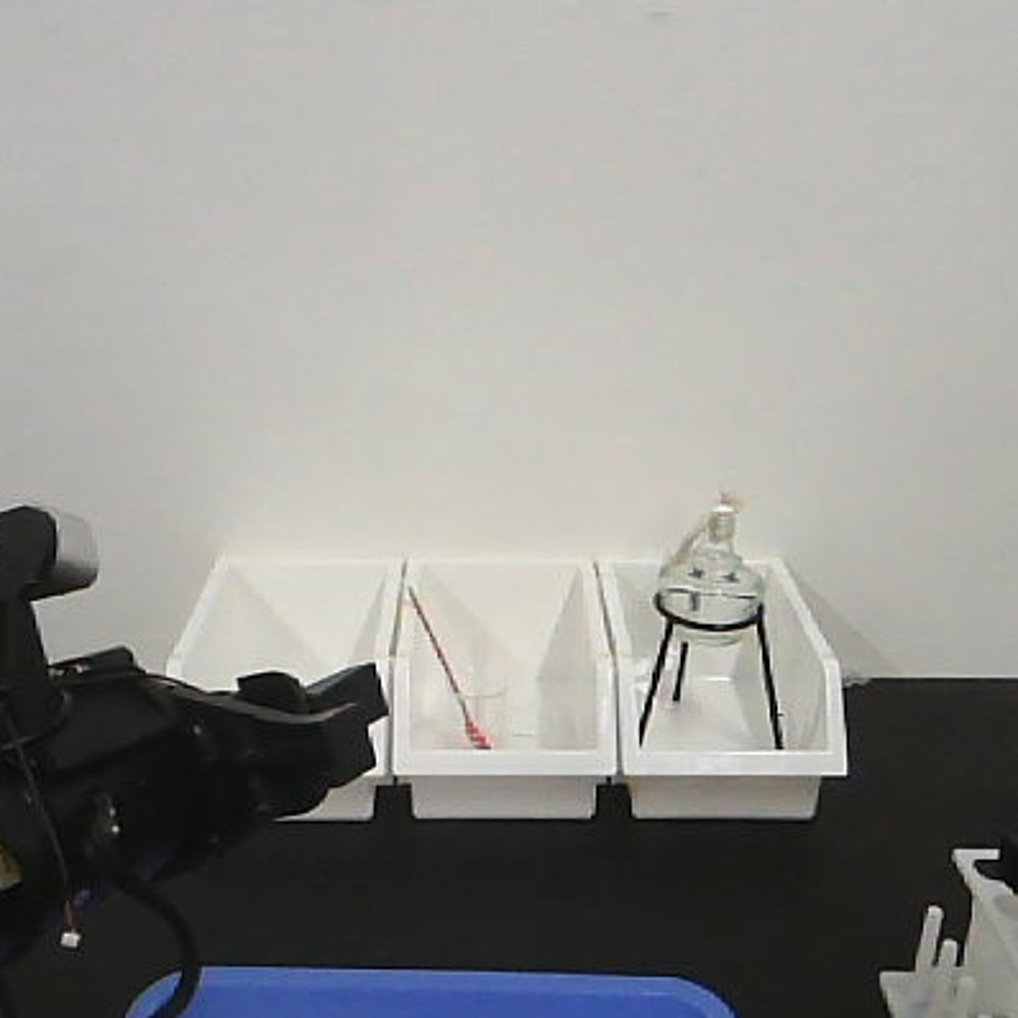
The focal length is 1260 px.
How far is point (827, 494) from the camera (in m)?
1.017
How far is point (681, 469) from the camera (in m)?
1.010
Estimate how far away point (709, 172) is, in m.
0.921
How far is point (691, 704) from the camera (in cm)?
103.8
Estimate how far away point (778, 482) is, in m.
1.011
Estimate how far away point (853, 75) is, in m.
0.896
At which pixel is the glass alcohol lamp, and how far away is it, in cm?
(712, 594), 94.3 cm
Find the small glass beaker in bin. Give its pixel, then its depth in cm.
(484, 717), 99.3 cm
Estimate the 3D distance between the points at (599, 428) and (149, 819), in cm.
69.4
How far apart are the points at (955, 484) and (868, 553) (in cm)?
8.8
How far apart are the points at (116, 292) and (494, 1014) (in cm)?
60.3
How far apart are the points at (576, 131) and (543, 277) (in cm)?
10.5
